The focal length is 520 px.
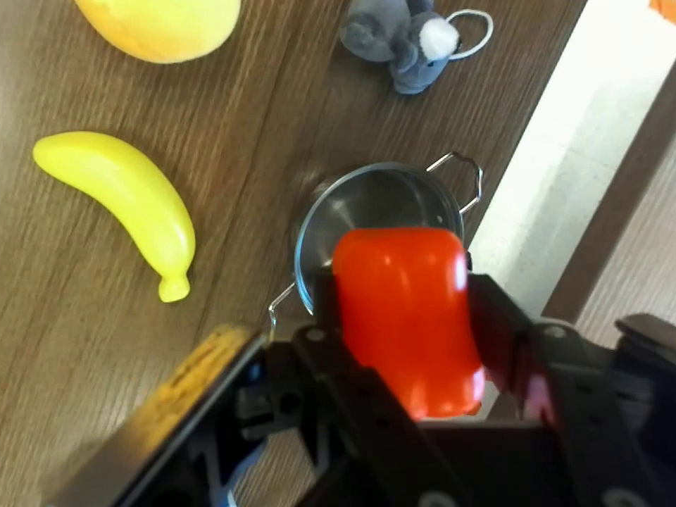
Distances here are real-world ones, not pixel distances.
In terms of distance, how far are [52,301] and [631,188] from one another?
261 mm

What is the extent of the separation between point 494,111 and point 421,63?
0.077m

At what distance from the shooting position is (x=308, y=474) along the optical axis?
0.358 metres

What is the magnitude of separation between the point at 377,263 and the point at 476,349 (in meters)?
0.040

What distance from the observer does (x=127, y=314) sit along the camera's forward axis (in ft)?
0.898

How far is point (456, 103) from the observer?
0.979 ft

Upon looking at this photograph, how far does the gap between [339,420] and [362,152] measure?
21.8cm

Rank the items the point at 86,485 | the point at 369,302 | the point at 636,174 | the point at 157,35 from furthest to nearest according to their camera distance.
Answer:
the point at 157,35 > the point at 636,174 > the point at 369,302 > the point at 86,485

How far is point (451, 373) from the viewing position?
0.497ft

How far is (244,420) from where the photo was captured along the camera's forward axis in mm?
114

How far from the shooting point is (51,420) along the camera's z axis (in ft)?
0.915

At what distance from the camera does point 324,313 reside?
138 millimetres

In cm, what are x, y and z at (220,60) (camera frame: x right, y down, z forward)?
(-5.7, -9.4, 24.9)

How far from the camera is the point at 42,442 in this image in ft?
0.925

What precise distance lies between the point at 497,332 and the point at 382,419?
0.066 metres

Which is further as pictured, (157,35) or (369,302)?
(157,35)

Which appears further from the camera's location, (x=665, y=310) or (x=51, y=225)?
(x=51, y=225)

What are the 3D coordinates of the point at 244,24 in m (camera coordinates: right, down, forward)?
(-0.045, -0.111, 0.248)

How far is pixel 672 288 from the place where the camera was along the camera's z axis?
0.653ft

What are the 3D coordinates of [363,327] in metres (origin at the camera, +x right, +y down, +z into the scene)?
(0.008, 0.022, 0.155)

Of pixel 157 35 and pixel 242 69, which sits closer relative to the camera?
pixel 157 35

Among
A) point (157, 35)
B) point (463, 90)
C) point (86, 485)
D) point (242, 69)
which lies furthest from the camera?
point (463, 90)
